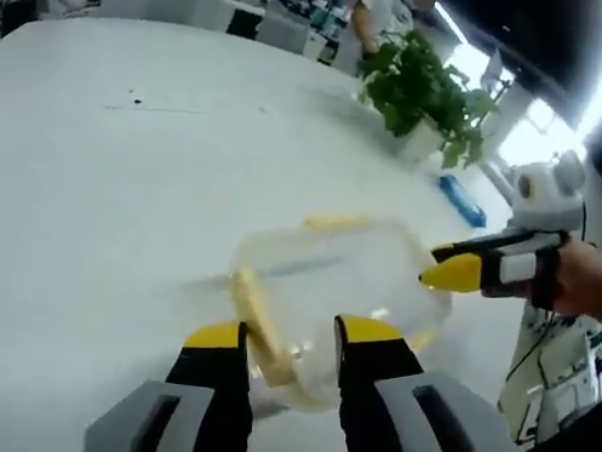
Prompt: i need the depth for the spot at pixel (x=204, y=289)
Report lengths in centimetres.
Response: ~17.9 cm

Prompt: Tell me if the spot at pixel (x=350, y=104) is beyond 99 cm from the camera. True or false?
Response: False

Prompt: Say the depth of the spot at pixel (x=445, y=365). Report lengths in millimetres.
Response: ~237 mm

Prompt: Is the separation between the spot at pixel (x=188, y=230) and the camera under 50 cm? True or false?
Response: True

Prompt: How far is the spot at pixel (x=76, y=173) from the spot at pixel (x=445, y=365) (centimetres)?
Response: ~44.0 cm

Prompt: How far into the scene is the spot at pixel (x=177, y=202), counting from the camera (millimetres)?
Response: ~212 mm

